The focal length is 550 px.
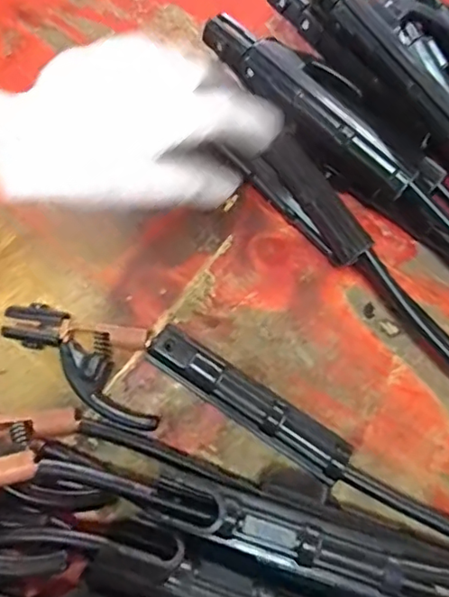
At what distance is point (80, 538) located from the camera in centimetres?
34.7

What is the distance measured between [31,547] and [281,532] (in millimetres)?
146

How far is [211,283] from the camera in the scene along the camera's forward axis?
0.45 m

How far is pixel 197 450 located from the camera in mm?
413

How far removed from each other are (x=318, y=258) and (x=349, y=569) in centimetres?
21.9

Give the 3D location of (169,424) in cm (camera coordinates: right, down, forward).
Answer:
(-3.9, 8.9, 41.7)

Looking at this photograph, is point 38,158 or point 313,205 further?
point 313,205

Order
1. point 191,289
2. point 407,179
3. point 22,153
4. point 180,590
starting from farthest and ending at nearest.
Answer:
point 191,289 > point 407,179 > point 180,590 > point 22,153

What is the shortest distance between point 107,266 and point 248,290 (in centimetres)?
11.4

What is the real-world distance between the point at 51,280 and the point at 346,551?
11.06 inches

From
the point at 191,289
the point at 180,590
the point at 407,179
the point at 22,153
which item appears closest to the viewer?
the point at 22,153

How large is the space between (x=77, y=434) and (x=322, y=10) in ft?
1.24

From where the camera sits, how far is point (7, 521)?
13.87 inches

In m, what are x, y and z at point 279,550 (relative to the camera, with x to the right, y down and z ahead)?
(0.033, 0.147, 0.350)

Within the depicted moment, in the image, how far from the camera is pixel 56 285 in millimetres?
441

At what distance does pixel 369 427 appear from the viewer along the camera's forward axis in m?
0.42

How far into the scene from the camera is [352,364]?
0.43 m

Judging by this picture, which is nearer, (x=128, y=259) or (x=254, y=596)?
(x=254, y=596)

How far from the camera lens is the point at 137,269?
445 millimetres

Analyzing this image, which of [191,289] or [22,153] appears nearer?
[22,153]

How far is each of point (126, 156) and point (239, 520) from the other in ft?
0.74

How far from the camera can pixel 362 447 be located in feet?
1.38

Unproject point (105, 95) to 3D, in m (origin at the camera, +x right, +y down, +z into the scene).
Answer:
(-0.067, -0.114, 0.302)
